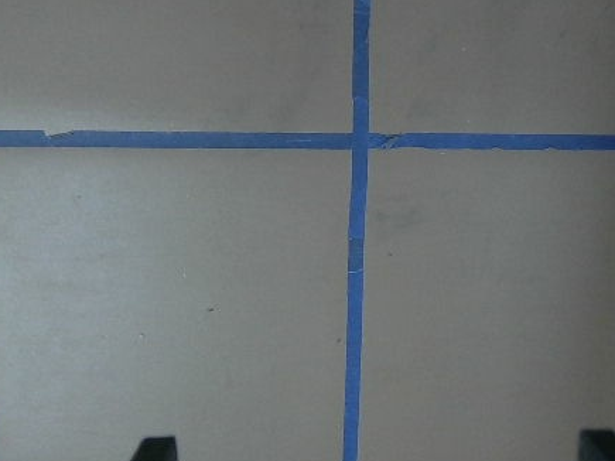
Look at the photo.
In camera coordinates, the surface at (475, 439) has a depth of 18.2 inches.
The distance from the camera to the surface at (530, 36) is 15.7 inches.
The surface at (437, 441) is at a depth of 18.1 inches.
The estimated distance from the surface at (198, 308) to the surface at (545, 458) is 10.5 inches.
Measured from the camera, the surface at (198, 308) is 16.9 inches away.
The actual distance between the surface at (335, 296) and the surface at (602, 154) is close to 7.7 inches.
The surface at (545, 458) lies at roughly 18.4 inches from the camera.
